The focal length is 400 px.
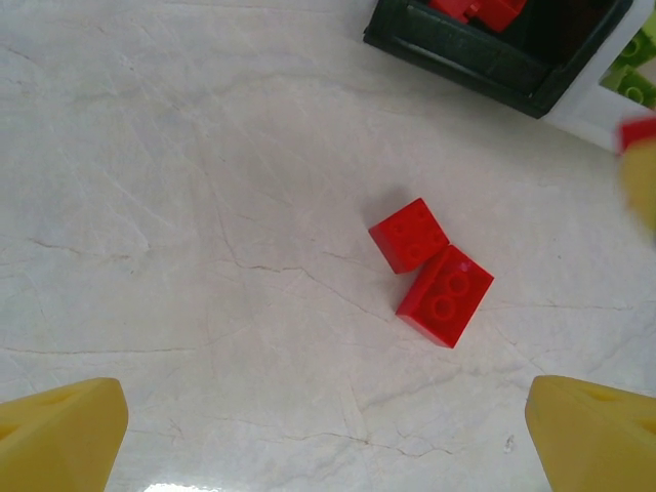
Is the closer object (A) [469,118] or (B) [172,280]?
(B) [172,280]

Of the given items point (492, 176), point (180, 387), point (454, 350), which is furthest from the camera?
point (492, 176)

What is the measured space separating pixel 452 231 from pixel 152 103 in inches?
7.57

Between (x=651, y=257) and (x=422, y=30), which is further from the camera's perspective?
(x=651, y=257)

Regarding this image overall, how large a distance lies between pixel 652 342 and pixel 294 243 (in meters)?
0.25

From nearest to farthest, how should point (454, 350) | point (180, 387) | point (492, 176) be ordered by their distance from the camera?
point (180, 387) < point (454, 350) < point (492, 176)

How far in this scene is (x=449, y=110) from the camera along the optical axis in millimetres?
263

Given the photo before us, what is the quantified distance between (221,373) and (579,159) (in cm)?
27.4

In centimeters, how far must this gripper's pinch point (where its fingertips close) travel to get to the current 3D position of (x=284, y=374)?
13.2

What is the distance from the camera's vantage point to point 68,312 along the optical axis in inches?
7.92

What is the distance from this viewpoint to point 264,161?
233mm

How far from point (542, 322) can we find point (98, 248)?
26.5 cm

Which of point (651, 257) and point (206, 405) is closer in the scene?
point (206, 405)

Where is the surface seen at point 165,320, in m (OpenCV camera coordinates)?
(-0.082, 0.038, 0.210)

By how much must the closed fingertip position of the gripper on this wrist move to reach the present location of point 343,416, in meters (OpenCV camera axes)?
(0.011, 0.058, 0.128)

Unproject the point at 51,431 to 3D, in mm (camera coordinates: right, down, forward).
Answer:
(-47, 32, 69)

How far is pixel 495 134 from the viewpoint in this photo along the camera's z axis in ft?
0.88

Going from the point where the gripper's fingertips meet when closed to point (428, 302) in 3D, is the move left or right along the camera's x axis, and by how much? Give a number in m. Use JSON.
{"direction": "right", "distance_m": 0.058}

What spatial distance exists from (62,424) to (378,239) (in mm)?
183

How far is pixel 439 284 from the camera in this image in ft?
0.73

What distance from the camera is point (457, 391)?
23.7 cm

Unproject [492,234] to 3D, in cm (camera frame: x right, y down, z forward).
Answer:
(10.9, -0.8, 25.6)

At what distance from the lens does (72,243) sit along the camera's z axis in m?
0.21

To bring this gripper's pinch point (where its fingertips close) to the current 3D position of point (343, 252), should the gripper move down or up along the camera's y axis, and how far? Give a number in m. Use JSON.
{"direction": "up", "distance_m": 0.032}

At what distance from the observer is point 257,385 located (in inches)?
8.44

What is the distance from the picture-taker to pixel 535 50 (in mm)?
268

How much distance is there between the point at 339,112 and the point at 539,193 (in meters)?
0.14
